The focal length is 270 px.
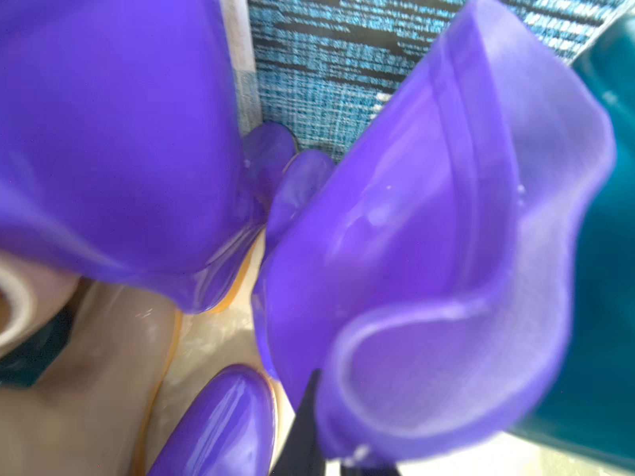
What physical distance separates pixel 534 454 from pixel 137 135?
1.419 feet

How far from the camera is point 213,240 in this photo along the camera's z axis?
218mm

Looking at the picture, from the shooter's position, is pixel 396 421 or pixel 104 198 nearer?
pixel 396 421

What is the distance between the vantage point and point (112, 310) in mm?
240

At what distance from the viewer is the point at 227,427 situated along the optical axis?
225mm

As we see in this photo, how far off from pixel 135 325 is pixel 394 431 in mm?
251

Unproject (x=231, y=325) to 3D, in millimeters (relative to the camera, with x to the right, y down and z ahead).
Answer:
(-92, 89, 300)

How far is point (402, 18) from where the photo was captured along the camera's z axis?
245 mm

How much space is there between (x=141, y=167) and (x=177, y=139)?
0.076ft

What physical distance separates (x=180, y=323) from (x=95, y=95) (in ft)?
0.77

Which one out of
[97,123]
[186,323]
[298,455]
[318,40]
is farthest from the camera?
[186,323]

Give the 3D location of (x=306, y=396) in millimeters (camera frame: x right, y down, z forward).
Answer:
(-3, 43, 79)

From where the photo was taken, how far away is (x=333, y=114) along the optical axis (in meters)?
0.34

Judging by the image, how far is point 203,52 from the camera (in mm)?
141

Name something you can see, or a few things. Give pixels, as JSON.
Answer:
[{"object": "purple cuff", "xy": [431, 267]}]

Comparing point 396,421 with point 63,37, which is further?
point 63,37

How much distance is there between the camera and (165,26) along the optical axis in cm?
12.0

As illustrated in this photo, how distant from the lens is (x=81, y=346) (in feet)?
0.71
